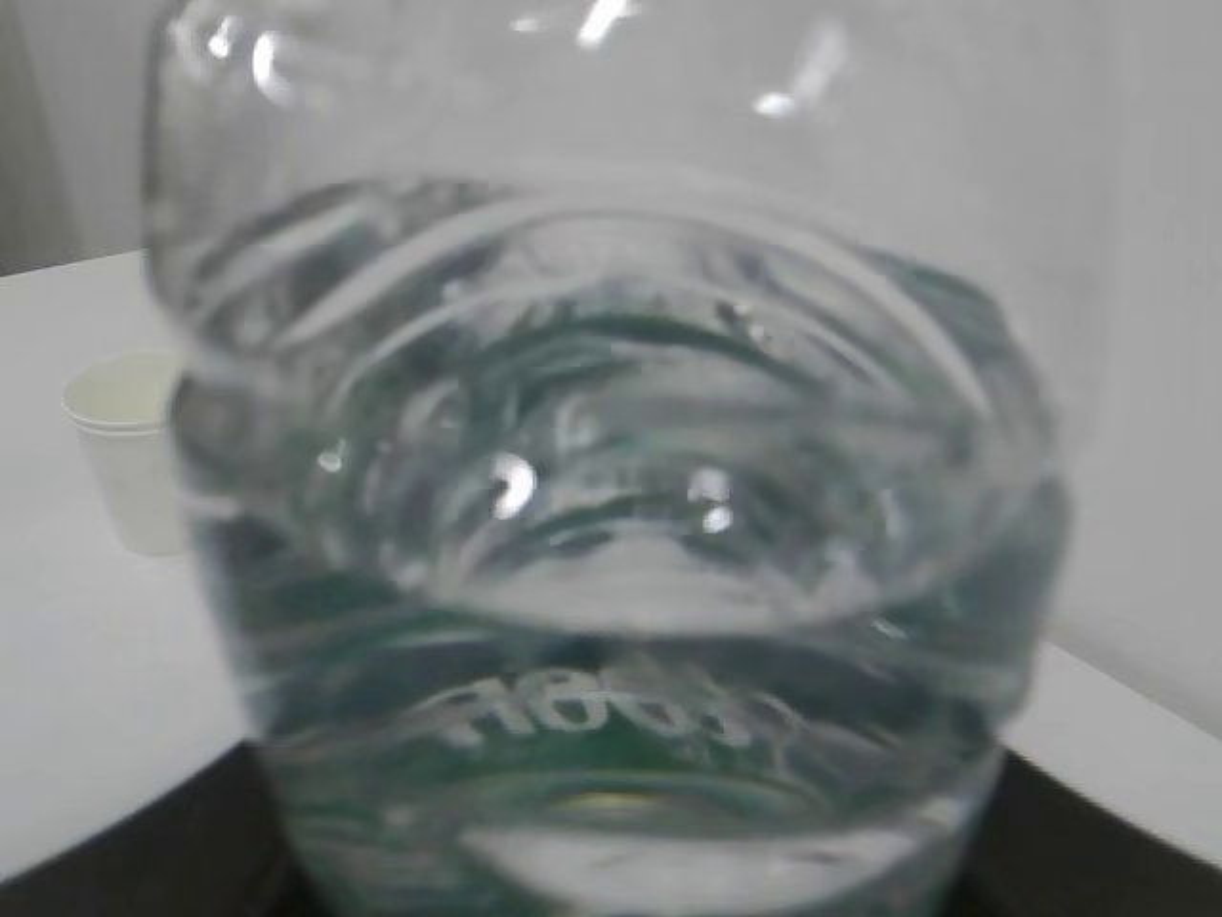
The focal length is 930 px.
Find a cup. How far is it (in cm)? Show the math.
Position in the image: (125, 449)
Edges: (118, 355), (127, 548)
Size in pixels = √((127 - 118)² + (548 - 355)²) = 193 px
Physical size ≈ 9.8 cm
Distance = focal length · physical size / size in pixels = 930 · 9.8 / 193 = 47.2 cm
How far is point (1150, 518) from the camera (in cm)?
44.6
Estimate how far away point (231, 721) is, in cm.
40.8
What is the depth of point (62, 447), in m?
0.562
